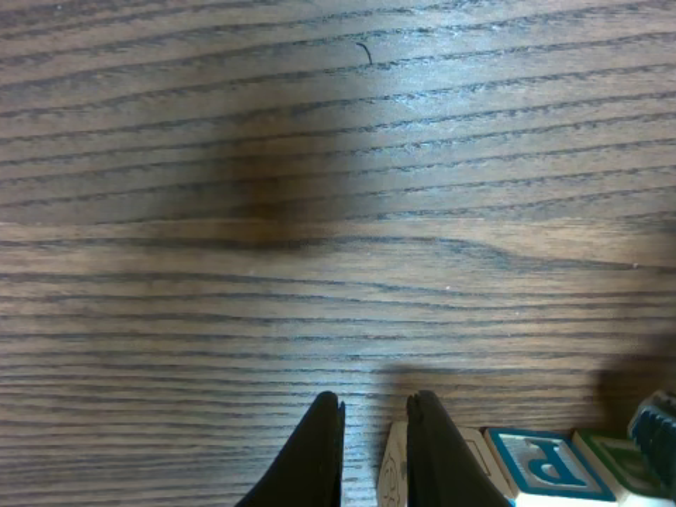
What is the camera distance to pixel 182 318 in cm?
13.3

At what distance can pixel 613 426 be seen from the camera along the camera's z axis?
14.6 cm

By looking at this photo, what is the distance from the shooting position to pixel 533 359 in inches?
5.44

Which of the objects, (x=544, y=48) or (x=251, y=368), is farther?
(x=251, y=368)

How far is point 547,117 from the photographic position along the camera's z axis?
0.394 ft

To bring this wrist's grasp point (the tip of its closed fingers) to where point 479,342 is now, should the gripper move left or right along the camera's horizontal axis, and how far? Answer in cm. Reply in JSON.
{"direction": "right", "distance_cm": 3.7}

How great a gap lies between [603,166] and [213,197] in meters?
0.108

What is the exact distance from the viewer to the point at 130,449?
14.3 cm

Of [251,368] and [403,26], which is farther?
[251,368]

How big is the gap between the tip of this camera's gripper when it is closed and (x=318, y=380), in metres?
0.045

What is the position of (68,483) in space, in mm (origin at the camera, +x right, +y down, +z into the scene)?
(-83, 71, 146)

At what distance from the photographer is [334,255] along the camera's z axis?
129 mm

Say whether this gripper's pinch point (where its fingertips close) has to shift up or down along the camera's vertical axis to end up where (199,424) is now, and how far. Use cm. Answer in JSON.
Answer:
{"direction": "down", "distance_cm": 1.8}

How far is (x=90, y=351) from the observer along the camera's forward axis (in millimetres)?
134

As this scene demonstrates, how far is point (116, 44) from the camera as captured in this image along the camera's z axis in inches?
4.51

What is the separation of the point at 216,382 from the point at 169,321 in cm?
2.3

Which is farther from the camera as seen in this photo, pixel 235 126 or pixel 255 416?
pixel 255 416

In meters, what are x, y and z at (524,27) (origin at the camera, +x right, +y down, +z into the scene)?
(0.048, -0.059, 0.115)

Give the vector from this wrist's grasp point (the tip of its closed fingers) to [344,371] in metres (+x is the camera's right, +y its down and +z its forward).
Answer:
(-0.004, 0.001, 0.043)

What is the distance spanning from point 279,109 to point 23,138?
0.212 ft

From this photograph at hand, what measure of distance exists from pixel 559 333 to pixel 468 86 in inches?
3.10

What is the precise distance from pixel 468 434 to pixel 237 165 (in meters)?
0.106

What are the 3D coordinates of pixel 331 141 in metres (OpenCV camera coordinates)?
(-0.002, -0.029, 0.121)

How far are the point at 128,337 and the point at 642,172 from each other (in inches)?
6.06

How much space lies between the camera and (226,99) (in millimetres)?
118
